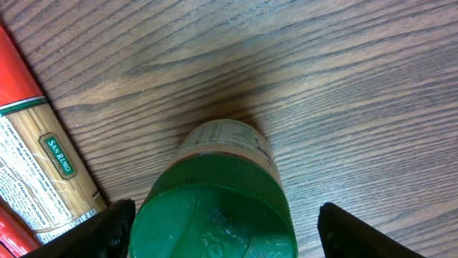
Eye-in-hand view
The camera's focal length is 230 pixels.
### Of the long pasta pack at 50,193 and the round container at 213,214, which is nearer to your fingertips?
the round container

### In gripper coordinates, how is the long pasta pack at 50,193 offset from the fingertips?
11.6 cm to the left, then 3.0 cm down, then 4.6 cm forward

